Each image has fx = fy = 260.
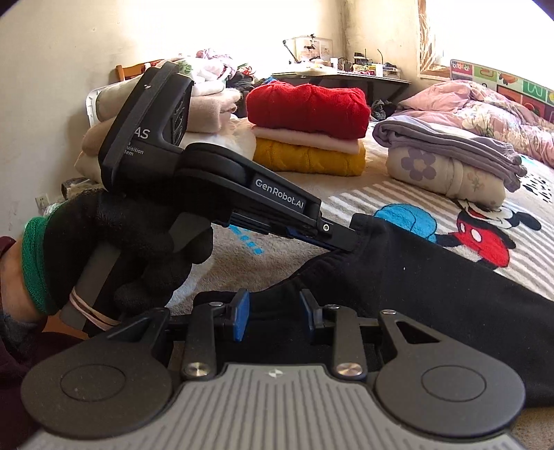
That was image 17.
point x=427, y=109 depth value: 118.3 cm
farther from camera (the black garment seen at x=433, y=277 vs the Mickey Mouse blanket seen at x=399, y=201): the Mickey Mouse blanket
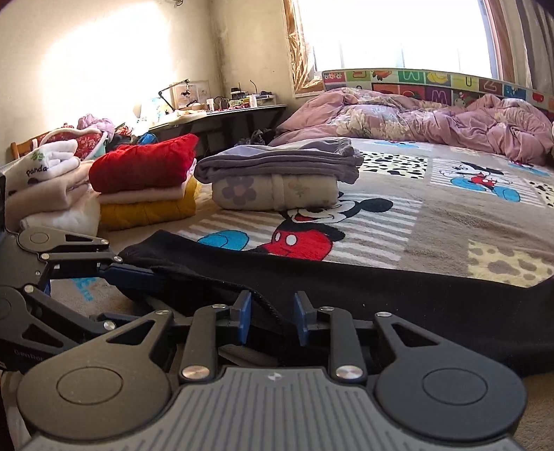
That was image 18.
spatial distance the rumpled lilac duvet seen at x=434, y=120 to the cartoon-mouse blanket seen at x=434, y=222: 104.9 cm
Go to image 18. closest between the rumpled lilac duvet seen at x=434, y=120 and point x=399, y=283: point x=399, y=283
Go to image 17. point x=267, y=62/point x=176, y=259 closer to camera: point x=176, y=259
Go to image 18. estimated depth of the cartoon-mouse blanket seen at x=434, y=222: 33.9 cm
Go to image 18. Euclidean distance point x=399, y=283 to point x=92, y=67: 199.8 cm
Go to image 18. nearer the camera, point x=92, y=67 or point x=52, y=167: point x=52, y=167
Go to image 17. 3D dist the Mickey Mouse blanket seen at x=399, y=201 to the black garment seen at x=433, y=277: 16.3 cm
